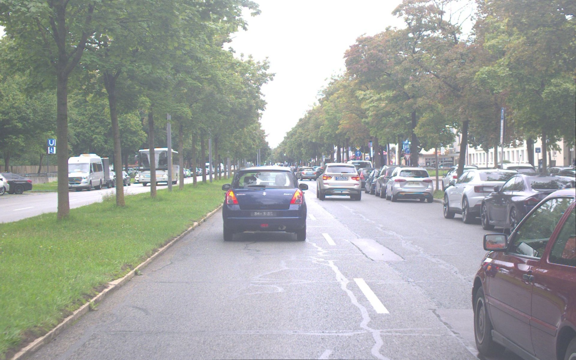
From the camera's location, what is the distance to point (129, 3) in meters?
22.1

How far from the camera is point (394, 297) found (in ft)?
38.9

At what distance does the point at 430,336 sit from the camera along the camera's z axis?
9168 mm

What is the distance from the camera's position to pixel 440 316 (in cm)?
1053

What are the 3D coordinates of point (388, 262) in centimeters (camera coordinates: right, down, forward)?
(164, 136, 1642)

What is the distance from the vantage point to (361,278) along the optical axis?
13955 mm

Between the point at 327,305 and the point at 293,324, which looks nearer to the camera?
the point at 293,324

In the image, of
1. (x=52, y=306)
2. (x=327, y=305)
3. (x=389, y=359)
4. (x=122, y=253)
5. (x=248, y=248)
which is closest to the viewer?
(x=389, y=359)

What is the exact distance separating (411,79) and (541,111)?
1064 inches

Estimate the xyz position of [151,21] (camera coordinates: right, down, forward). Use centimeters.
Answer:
(-301, -344, 2300)

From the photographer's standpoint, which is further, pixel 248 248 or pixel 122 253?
pixel 248 248

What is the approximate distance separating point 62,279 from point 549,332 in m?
6.57

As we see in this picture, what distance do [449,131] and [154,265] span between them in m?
38.3

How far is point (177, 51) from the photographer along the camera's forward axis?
75.1 ft

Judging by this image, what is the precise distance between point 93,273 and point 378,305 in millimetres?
3745

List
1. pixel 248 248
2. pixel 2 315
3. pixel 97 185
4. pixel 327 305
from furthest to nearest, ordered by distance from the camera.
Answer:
pixel 97 185 > pixel 248 248 > pixel 327 305 > pixel 2 315

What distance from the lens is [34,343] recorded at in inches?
324

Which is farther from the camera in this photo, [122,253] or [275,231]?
[275,231]

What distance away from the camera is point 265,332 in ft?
30.7

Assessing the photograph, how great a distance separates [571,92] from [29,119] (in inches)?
2289

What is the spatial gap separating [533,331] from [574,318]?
2.41 feet

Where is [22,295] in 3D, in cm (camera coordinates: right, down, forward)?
(-259, 116, 1008)

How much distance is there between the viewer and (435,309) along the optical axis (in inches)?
435
